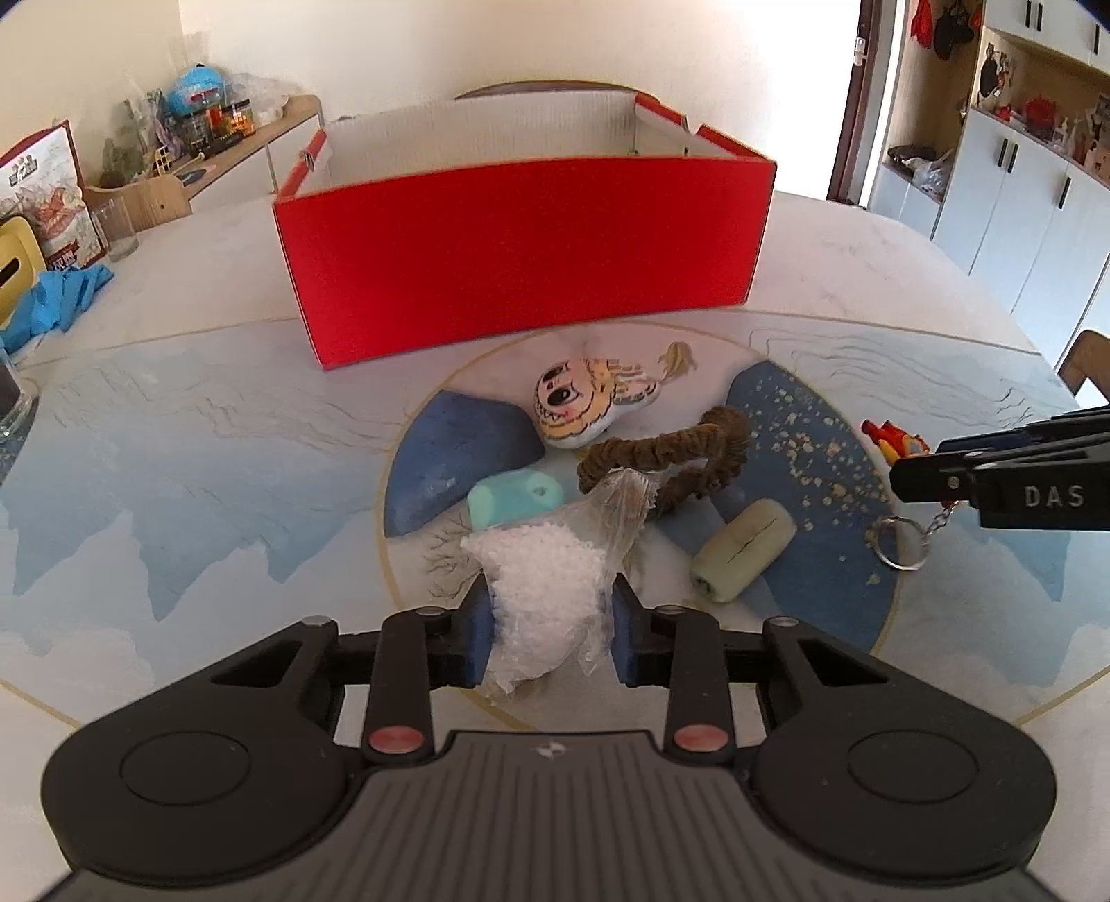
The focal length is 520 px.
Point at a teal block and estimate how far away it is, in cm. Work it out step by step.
Pixel: (517, 497)
Edges: (467, 507), (560, 485)
Size in pixels = sqrt((560 - 467)^2 + (507 - 485)^2) = 96 px
Actual size: about 3.7 cm
Distance from the camera = focal length * actual size / size in pixels = 520 * 3.7 / 96 = 20.0 cm
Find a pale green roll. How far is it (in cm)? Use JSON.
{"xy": [742, 547], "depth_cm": 18.9}
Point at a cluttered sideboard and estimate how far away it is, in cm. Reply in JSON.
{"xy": [229, 139], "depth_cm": 71.7}
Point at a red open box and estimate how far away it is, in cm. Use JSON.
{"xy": [521, 250], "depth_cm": 25.9}
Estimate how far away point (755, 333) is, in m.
0.309
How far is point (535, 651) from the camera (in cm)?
13.3
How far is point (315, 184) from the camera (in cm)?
27.7
